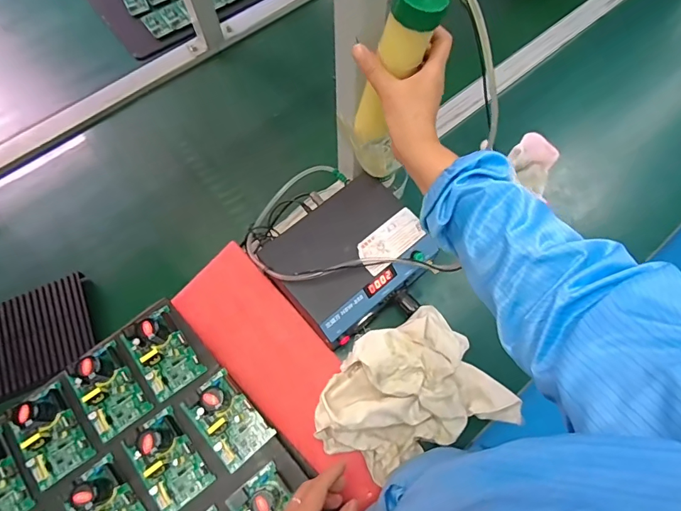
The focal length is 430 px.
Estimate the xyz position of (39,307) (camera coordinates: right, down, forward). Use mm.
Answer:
(-442, 77, 649)

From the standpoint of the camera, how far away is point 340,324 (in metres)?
0.579

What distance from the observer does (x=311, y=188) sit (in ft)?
2.208

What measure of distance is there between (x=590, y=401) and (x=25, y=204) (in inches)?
34.33

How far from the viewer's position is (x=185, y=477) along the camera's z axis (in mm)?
523

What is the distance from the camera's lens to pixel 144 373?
0.565 m

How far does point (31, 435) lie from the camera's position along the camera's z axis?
530 millimetres

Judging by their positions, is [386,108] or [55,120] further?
[55,120]

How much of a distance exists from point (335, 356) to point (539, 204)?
360 millimetres

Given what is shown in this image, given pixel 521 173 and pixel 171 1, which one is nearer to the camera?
pixel 521 173

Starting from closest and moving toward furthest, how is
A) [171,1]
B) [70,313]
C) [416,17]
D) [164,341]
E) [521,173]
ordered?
[416,17] < [164,341] < [70,313] < [521,173] < [171,1]

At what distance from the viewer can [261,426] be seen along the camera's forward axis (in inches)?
21.57

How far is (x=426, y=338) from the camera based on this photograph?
1.807 ft

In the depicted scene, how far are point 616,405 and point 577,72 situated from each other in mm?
780

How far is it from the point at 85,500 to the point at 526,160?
2.546 feet

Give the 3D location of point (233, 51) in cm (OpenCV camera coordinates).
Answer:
(-21.4, -41.1, 88.6)

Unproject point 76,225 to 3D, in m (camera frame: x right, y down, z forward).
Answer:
(-0.446, -0.050, 0.747)

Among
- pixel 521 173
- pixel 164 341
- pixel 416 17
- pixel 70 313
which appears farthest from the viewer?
pixel 521 173

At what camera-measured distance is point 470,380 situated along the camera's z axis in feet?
2.007

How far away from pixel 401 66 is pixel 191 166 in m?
0.481

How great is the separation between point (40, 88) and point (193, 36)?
305 mm

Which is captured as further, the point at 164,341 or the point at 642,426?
the point at 164,341

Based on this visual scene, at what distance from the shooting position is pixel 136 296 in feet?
2.273
